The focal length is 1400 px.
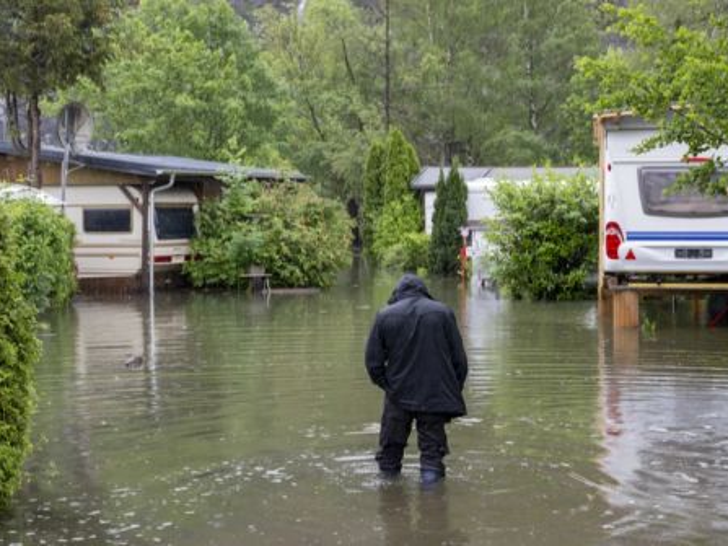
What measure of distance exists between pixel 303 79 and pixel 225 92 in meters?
13.2

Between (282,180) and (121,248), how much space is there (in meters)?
4.94

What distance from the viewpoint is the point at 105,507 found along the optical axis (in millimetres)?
8343

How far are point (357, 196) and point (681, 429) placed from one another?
50.6 m

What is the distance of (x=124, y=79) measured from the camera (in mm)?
53215

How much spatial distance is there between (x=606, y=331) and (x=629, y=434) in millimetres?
8592

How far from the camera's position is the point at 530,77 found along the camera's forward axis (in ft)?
204

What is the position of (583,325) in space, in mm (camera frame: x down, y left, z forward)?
(754, -3182, 20349)

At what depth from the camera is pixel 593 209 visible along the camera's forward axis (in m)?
26.1

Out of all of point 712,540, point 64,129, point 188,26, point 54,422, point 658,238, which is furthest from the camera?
point 188,26

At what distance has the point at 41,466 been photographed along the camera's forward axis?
9.60 meters

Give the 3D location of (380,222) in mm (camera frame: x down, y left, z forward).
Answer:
(-1809, -583, 50291)

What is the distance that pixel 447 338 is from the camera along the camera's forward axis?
29.5ft

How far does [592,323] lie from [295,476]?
11978mm

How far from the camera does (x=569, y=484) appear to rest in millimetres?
8898

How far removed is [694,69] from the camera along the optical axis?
14.2 meters

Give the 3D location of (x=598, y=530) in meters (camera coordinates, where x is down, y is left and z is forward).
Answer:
(1.40, -1.28, 7.65)

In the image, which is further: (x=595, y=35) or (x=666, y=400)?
(x=595, y=35)

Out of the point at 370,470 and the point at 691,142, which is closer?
the point at 370,470

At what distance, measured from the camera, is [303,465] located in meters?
9.63

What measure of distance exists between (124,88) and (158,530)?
1834 inches

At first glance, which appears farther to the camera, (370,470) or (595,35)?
(595,35)

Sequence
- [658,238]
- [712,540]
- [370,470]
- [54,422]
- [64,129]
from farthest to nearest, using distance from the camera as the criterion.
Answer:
[64,129] → [658,238] → [54,422] → [370,470] → [712,540]
